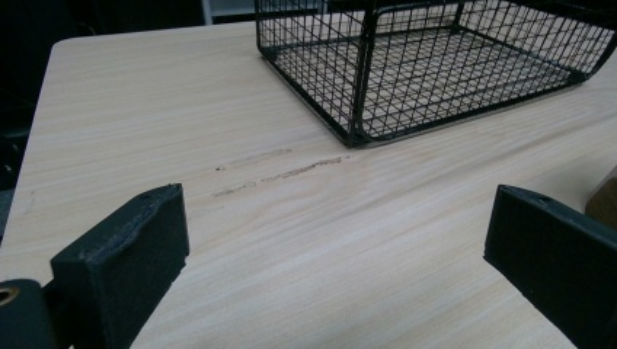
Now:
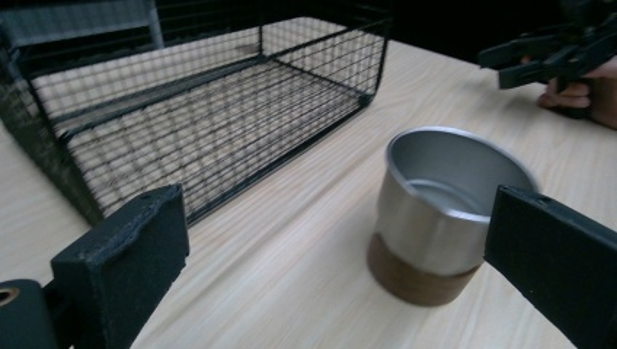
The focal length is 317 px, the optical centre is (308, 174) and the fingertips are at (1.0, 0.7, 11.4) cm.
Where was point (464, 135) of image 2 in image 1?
out of view
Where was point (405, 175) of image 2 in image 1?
out of view
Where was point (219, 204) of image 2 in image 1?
[427, 128]
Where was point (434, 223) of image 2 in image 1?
out of view
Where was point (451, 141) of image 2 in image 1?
out of view
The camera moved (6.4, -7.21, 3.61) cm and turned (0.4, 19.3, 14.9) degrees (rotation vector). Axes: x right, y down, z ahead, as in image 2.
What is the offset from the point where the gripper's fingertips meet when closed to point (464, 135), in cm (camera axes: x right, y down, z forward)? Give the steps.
In image 1: out of view, so can't triangulate
Depth ≈ 19.7 cm
Right of the camera = (x - centre x) * depth / focal length = (464 - 308) * 19.7 / 317 = 9.7 cm
Down from the camera = (y - centre y) * depth / focal length = (135 - 174) * 19.7 / 317 = -2.4 cm
Offset = (right, down, depth) - fingertips = (9.7, -2.4, 19.7) - (1.0, 0.7, 11.4) = (8.7, -3.1, 8.3) cm
If I closed now, would that point be between the fingertips? no
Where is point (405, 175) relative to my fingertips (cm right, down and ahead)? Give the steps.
In image 1: out of view, so can't triangulate
Depth ≈ 21.3 cm
Right of the camera = (x - centre x) * depth / focal length = (405 - 308) * 21.3 / 317 = 6.5 cm
Down from the camera = (y - centre y) * depth / focal length = (175 - 174) * 21.3 / 317 = 0.1 cm
Offset = (right, down, depth) - fingertips = (6.5, 0.1, 21.3) - (1.0, 0.7, 11.4) = (5.5, -0.6, 9.9) cm
If I closed now, would that point be between the fingertips? no
